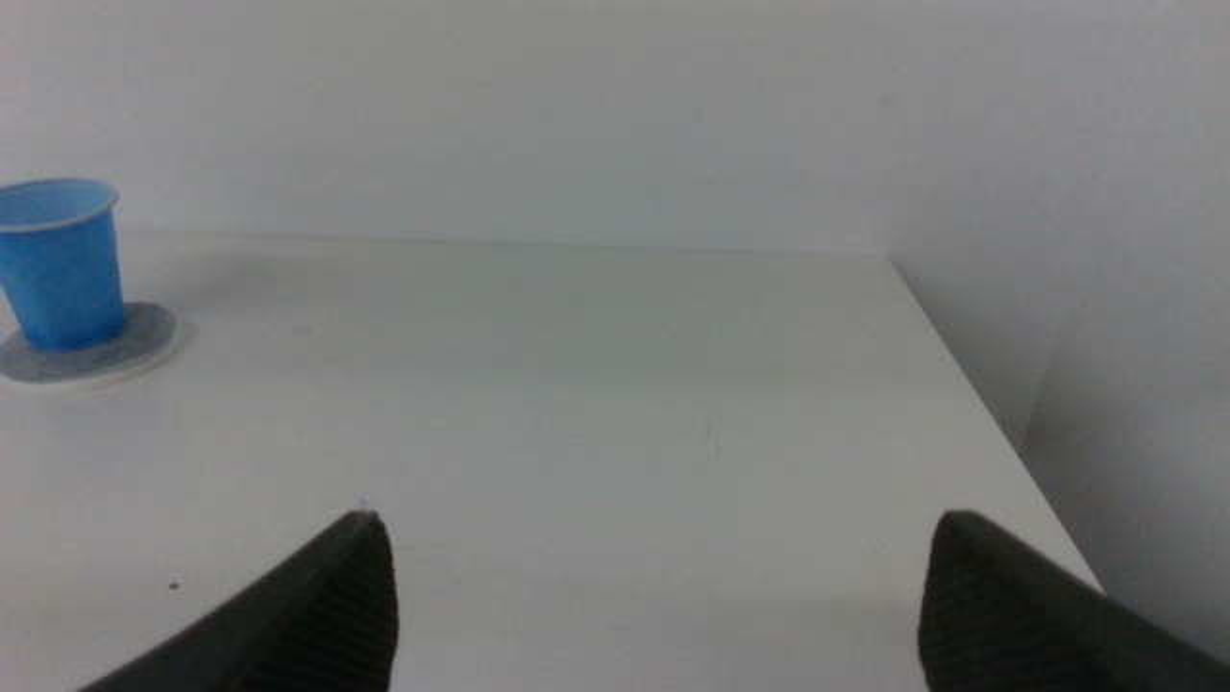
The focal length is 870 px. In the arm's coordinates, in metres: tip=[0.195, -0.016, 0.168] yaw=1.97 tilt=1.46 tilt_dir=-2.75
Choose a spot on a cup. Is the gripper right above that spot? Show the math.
Cup: pixel (62, 266)
Where the gripper would land: below the picture
Offset right in the picture ~ -0.289 m
Offset up in the picture ~ 0.325 m
Picture right, in the arm's axes = (cos(yaw), sin(yaw)) = (cos(1.97), sin(1.97)) = (-0.389, 0.921)
Picture up, in the arm's axes = (-sin(yaw), cos(yaw)) = (-0.921, -0.389)
Move = offset right * picture right + offset up * picture up = -0.289 * (-0.389, 0.921) + 0.325 * (-0.921, -0.389) = (-0.187, -0.393) m
New position = tip + move = (0.195, -0.016) + (-0.187, -0.393) = (0.008, -0.409) m
Distance to move = sqrt((-0.187)**2 + (-0.393)**2) = 0.435 m
Lined up (within 0.02 m)? 0.435 >= 0.02, so no
